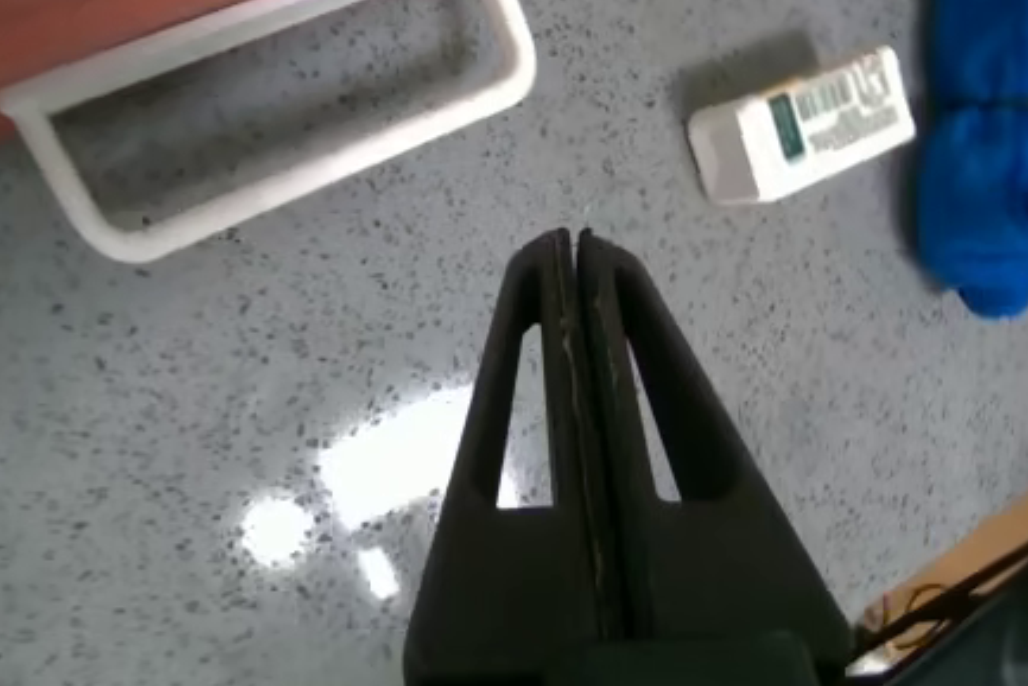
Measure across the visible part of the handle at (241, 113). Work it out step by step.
Actual span: about 14.8 cm
Opposite edges: (49, 184), (522, 10)
Span in pixels = sqrt((522 - 49)^2 + (184 - 10)^2) = 504 px
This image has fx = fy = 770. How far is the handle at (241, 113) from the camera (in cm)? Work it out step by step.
Depth = focal length * actual span / span in pixels = 770 * 14.8 / 504 = 22.6 cm
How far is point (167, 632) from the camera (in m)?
0.266
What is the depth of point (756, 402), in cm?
34.9
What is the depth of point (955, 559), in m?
0.459
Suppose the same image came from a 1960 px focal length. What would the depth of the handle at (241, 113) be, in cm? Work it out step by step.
Depth = focal length * actual span / span in pixels = 1960 * 14.8 / 504 = 57.6 cm
